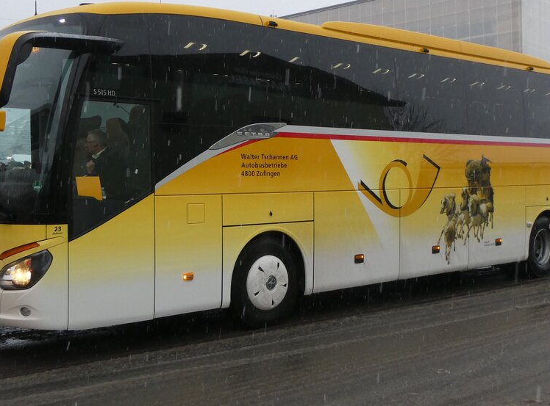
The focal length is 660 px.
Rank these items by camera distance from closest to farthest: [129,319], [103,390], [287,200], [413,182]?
1. [103,390]
2. [129,319]
3. [287,200]
4. [413,182]

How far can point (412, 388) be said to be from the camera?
5.52 metres

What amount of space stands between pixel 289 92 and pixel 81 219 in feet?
9.53

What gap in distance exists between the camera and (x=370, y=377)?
5.83m

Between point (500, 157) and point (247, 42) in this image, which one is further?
point (500, 157)

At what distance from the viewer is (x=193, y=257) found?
7.01 metres

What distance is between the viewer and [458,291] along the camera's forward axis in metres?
10.4

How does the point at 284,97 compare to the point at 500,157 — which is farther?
the point at 500,157

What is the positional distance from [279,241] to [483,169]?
4.12 meters

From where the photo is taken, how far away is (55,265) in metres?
6.17

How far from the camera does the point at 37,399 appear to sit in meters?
5.42

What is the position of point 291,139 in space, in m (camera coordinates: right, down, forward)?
(0.20, -0.76, 7.82)

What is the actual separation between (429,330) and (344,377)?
2.16 metres

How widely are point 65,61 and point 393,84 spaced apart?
14.8ft

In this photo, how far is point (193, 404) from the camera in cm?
523

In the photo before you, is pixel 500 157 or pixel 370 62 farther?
pixel 500 157

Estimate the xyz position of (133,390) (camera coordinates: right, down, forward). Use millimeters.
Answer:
(-1174, 1553, 5604)

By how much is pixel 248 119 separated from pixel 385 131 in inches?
89.9

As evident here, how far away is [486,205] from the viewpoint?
10358 mm

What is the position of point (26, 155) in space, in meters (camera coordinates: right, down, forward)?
(-2.33, -0.45, 6.25)

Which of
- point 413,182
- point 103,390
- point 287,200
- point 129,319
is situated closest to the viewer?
point 103,390

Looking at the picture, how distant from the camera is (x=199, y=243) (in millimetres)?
7055

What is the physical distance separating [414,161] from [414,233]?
1019 millimetres
